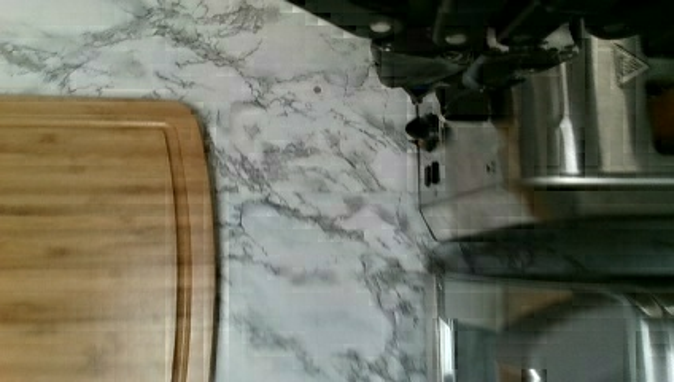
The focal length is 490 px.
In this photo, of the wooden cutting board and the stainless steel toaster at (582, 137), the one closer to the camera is the stainless steel toaster.
